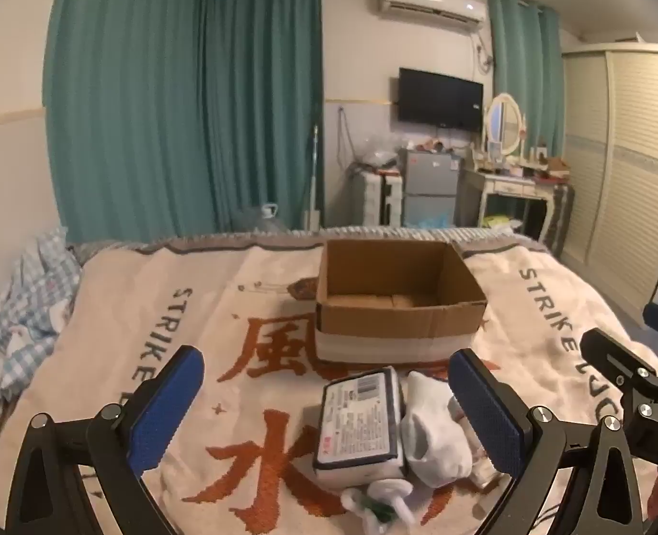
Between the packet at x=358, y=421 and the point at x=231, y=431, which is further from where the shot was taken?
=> the point at x=231, y=431
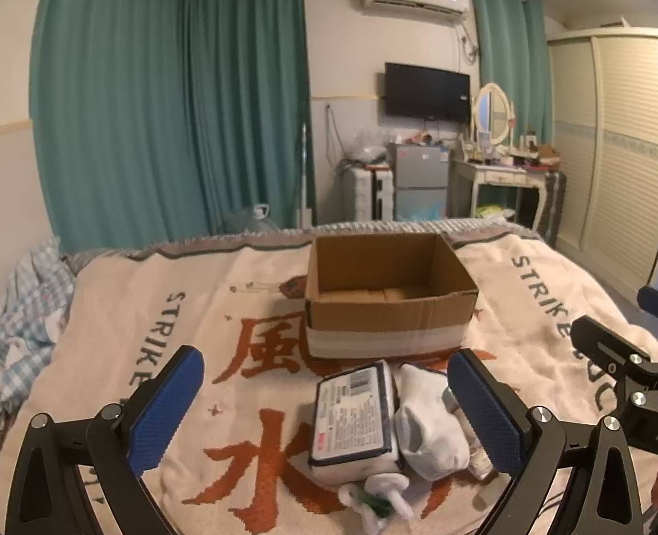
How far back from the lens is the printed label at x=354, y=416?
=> 0.25m
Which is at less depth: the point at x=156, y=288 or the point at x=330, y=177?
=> the point at x=156, y=288
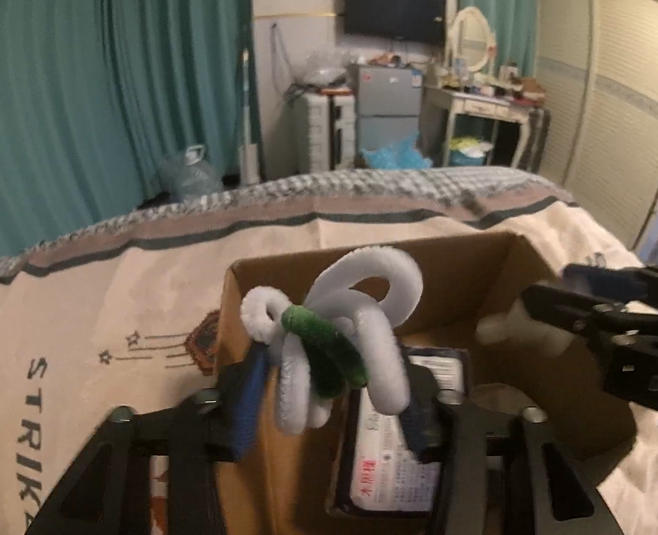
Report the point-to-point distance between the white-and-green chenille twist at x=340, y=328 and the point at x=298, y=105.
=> 1.69m
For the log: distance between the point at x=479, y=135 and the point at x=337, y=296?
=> 2.44m
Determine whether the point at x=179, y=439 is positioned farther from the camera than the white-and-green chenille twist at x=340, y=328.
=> no
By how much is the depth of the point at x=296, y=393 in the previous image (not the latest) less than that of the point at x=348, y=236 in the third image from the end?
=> 0.36m
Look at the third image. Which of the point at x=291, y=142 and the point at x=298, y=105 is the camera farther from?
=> the point at x=291, y=142
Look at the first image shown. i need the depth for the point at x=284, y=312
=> 0.50m
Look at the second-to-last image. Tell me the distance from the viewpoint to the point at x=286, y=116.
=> 2.03m
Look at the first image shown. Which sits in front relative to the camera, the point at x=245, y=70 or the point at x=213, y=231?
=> the point at x=245, y=70
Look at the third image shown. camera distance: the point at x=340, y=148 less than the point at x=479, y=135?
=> yes
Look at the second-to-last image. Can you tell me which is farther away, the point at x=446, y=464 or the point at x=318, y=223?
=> the point at x=318, y=223
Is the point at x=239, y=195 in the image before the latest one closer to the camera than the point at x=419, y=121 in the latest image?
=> no
